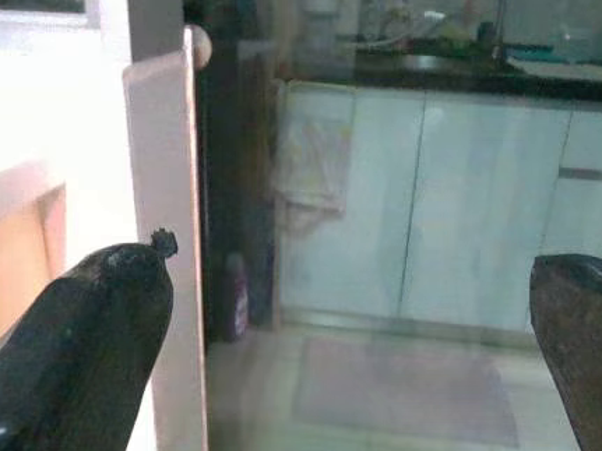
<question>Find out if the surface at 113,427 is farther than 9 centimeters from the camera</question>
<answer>No.</answer>
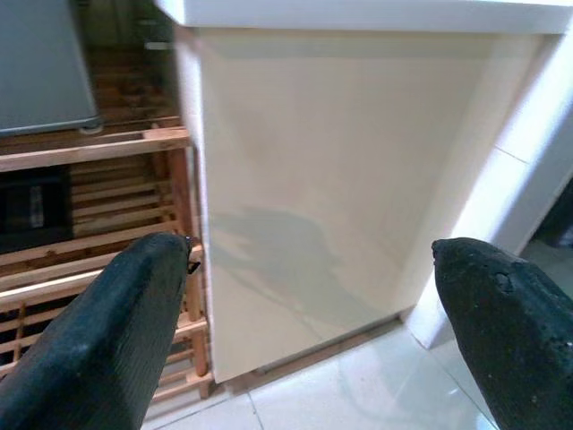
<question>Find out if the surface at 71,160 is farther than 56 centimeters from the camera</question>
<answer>No.</answer>
